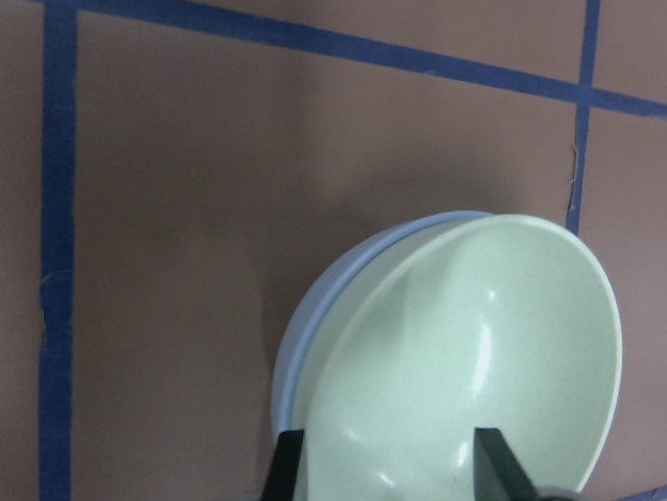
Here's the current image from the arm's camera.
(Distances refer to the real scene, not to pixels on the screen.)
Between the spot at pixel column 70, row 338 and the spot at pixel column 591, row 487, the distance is 29.7 cm.
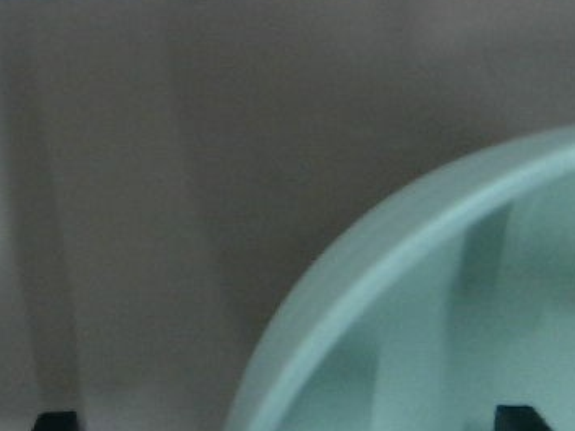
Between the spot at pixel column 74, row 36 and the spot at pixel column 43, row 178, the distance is 2.7 cm.
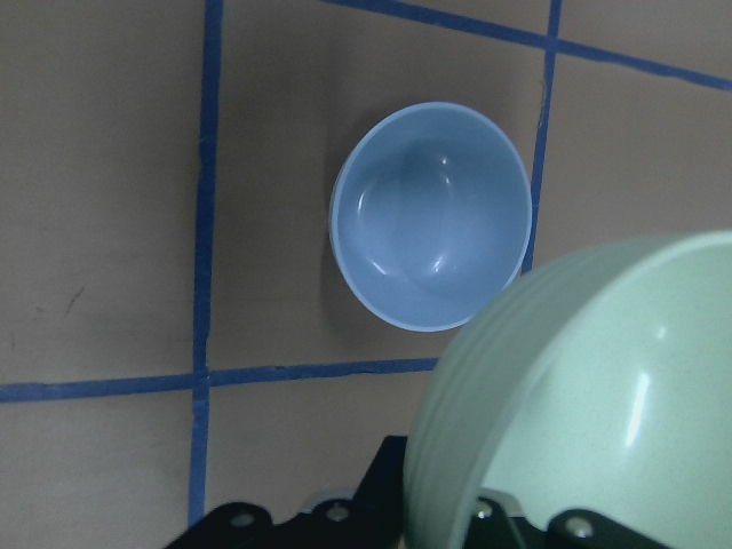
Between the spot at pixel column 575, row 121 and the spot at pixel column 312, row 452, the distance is 31.8 cm.
